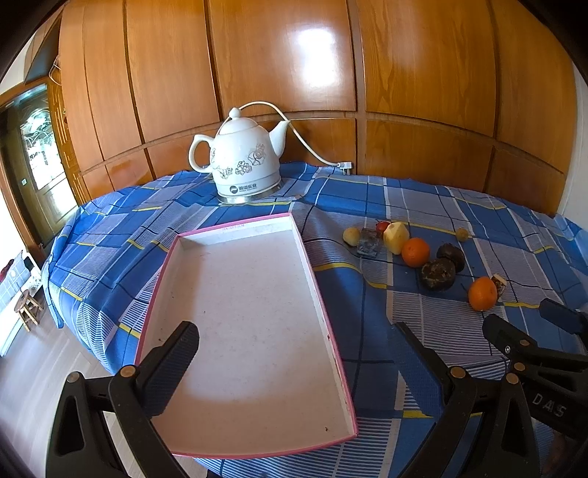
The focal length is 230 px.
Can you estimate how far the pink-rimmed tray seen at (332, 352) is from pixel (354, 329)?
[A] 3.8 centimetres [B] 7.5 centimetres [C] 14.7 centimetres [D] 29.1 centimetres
A
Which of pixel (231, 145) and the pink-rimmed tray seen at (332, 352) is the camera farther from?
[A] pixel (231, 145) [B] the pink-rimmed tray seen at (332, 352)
A
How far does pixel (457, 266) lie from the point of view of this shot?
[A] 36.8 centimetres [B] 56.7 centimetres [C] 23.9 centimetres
C
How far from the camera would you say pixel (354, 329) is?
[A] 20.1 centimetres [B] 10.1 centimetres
A
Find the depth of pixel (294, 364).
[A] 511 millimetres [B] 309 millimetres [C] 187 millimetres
C
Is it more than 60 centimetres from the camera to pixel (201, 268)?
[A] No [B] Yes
A
